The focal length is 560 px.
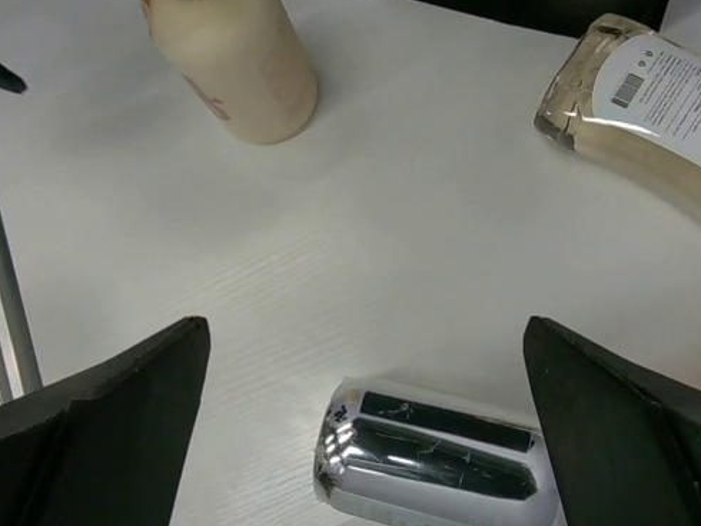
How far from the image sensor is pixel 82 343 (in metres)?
0.406

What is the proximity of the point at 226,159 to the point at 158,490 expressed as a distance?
0.331 meters

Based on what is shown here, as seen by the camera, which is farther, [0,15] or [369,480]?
[0,15]

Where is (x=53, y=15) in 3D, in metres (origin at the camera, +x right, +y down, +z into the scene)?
(-0.257, -0.215, 0.488)

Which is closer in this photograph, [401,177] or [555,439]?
[555,439]

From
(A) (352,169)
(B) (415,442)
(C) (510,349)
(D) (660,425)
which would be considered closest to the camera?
(D) (660,425)

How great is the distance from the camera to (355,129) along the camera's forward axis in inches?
15.94

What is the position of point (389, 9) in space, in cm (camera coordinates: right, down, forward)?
(3.0, -19.4, 42.4)

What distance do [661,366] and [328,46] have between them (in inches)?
12.63

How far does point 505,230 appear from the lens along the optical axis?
365mm

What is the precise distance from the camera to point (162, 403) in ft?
0.393

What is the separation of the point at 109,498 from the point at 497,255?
30.3 cm

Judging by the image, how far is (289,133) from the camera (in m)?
0.404

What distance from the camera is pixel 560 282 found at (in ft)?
1.150

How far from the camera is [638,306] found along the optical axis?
1.107 ft

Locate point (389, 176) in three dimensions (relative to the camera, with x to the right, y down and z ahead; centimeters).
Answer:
(2.8, -6.0, 39.1)

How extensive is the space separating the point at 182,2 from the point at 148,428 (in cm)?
25.6

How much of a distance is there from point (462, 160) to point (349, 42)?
0.131 metres

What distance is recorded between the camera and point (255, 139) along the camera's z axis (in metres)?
0.404

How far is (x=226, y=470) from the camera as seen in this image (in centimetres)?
36.3

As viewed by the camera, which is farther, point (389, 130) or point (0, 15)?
point (0, 15)

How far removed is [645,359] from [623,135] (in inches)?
5.32

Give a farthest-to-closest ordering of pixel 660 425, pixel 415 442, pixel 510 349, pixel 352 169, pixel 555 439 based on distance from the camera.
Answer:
pixel 352 169, pixel 510 349, pixel 415 442, pixel 555 439, pixel 660 425
